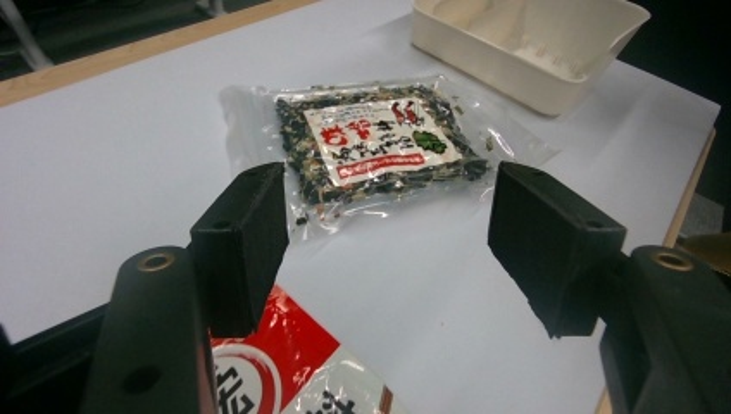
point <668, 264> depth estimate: 6.8 cm
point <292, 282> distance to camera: 25.7 cm
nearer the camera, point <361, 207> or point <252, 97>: point <361, 207>
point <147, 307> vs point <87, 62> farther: point <87, 62>
